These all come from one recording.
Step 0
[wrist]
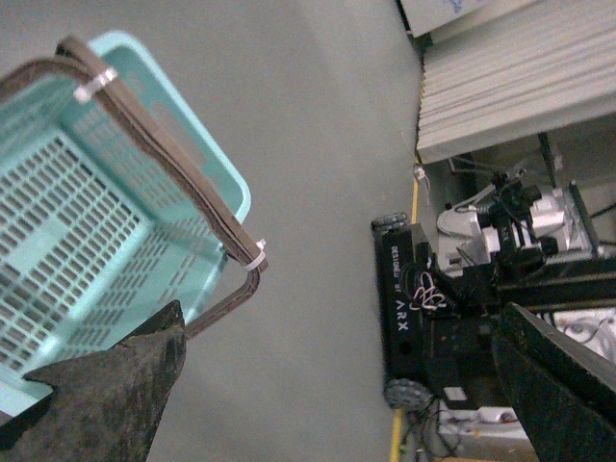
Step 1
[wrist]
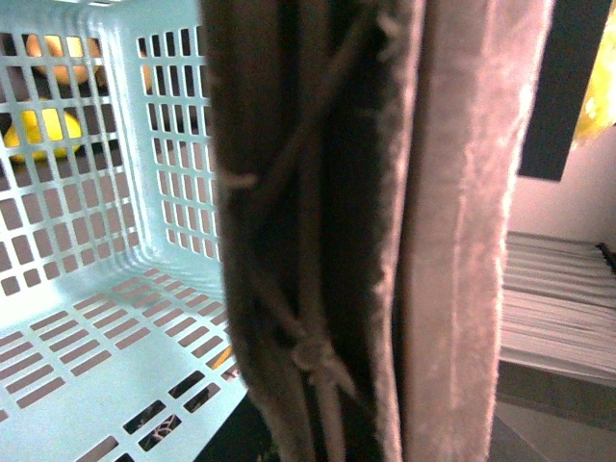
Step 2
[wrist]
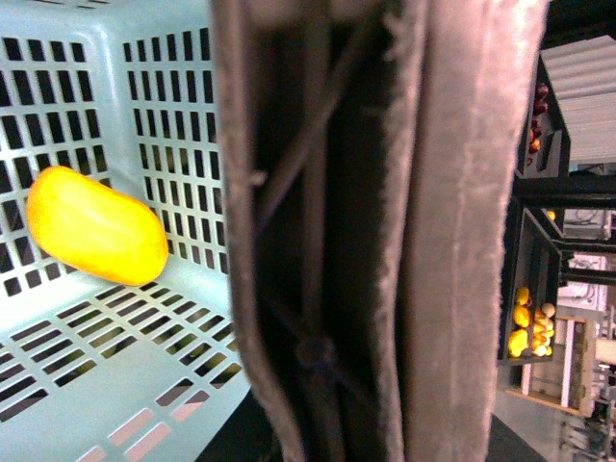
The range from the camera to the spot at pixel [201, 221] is 29.8 centimetres.
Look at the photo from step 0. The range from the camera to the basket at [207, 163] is 57.6 centimetres.
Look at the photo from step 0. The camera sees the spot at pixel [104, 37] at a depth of 41.2 centimetres.
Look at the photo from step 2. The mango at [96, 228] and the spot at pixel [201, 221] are 7.4 centimetres apart.
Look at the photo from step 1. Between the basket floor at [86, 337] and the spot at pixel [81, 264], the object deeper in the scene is the spot at pixel [81, 264].
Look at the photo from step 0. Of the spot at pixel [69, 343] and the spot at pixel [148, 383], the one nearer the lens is the spot at pixel [148, 383].
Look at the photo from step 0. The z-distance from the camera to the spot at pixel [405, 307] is 140.0 centimetres.
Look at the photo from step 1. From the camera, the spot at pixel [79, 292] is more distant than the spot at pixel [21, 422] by 9.9 centimetres.
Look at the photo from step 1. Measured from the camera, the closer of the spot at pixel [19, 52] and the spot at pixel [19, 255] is the spot at pixel [19, 52].
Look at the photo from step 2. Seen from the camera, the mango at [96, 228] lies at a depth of 25.2 centimetres.
